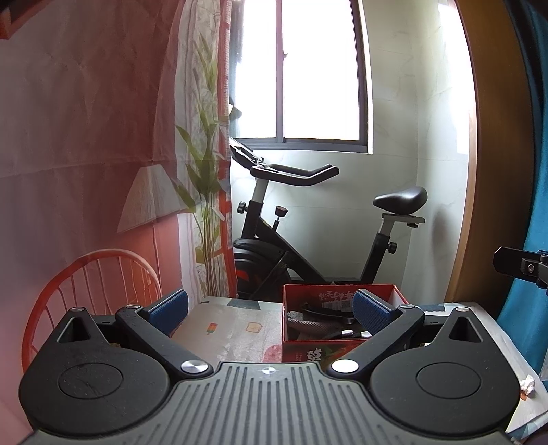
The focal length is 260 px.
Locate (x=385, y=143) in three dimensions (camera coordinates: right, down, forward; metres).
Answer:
(0.602, -0.447, 1.183)

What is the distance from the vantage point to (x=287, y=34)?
4.035 feet

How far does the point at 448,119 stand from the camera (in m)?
0.774

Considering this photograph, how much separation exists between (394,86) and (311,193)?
2.504 ft

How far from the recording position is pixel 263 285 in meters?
1.155

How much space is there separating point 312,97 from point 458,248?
1120 mm

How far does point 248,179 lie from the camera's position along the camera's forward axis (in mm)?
1355

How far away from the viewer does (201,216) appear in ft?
2.507

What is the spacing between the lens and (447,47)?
0.628 metres

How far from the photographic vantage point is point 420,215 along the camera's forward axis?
113.5 cm

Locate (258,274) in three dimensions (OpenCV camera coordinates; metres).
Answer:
(-0.054, 0.206, 1.167)

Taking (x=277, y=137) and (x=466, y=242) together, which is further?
(x=277, y=137)

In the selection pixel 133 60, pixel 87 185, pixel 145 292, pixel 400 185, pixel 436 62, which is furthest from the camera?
pixel 400 185

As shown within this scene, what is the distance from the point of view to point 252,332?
64.0cm

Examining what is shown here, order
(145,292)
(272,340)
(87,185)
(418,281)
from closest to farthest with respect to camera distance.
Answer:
(87,185) → (145,292) → (272,340) → (418,281)

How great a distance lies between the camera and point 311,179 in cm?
83.2

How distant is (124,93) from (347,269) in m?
1.328

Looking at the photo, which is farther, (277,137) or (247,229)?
(277,137)

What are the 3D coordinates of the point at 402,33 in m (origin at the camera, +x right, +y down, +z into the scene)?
(0.743, -1.101, 0.958)

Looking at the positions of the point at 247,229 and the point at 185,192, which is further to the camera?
the point at 247,229

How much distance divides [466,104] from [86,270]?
1131mm

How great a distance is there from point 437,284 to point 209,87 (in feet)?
3.747

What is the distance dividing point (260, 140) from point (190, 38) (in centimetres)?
91.1
